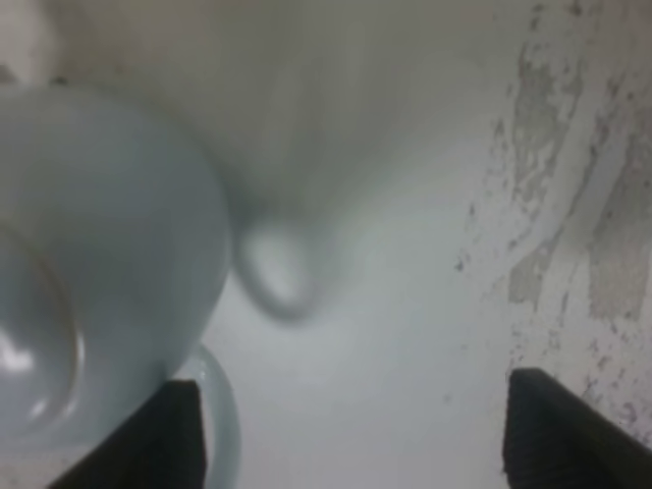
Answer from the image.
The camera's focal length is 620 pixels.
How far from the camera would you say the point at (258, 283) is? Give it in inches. approximately 6.7 in
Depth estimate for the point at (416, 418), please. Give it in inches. approximately 7.0 in
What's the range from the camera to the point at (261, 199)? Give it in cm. approximately 16.2 cm
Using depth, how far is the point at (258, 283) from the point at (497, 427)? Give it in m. approximately 0.079 m
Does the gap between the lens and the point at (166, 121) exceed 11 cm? yes
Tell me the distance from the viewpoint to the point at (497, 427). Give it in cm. approximately 17.6 cm
